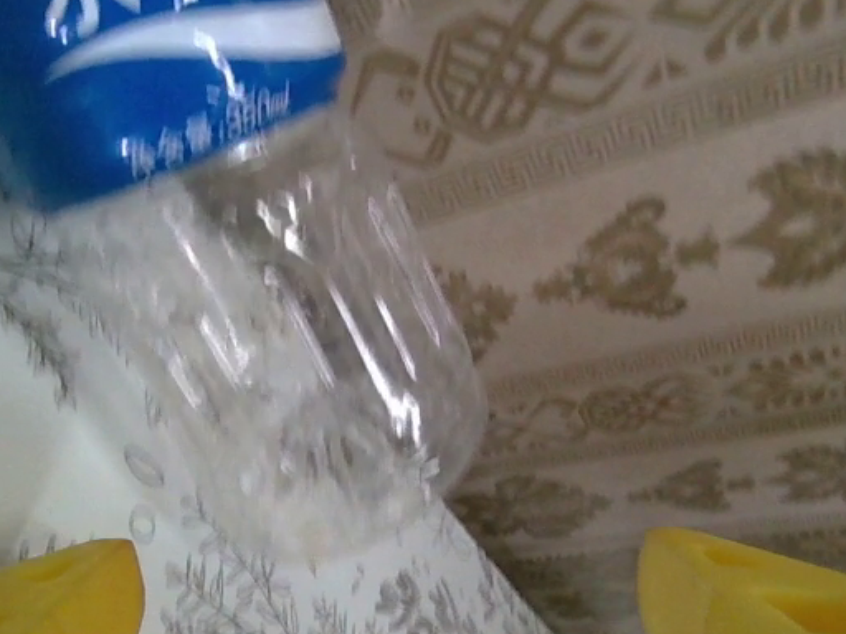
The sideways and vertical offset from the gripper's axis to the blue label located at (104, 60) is 3 centimeters left and 7 centimeters up.
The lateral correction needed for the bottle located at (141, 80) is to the left.
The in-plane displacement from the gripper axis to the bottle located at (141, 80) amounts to 3 centimeters left and 7 centimeters up.
